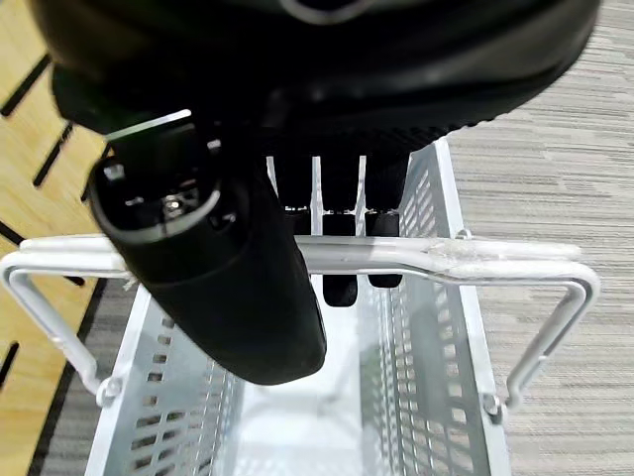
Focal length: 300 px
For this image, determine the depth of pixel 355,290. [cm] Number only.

13.9

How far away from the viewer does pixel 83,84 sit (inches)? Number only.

1.8

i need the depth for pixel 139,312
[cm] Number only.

21.9

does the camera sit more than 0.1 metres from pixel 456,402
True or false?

true

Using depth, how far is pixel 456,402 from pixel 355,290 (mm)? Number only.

131

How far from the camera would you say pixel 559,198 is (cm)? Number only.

81.2

